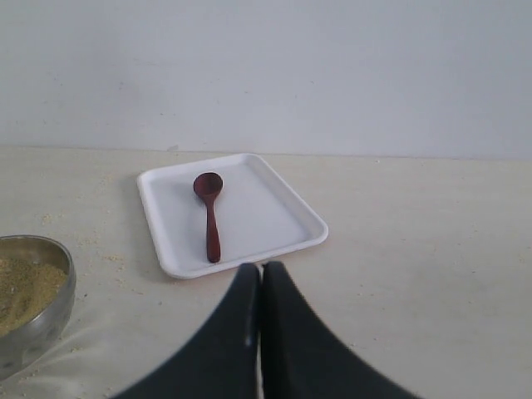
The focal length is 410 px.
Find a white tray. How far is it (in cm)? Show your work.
Pixel: (269, 213)
Edge pixels: (150, 229), (295, 193)
Span in the image = √((295 - 150)² + (229 - 193)²) = 149 px
True span ≈ 19.5 cm
Depth = focal length · true span / span in the image = 410 · 19.5 / 149 = 53.7 cm
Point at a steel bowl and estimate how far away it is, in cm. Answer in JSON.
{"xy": [46, 325], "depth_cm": 30.5}
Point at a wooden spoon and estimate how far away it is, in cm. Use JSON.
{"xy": [209, 217], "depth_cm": 51.2}
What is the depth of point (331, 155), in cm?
69.1
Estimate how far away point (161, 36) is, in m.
0.61
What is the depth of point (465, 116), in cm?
63.7
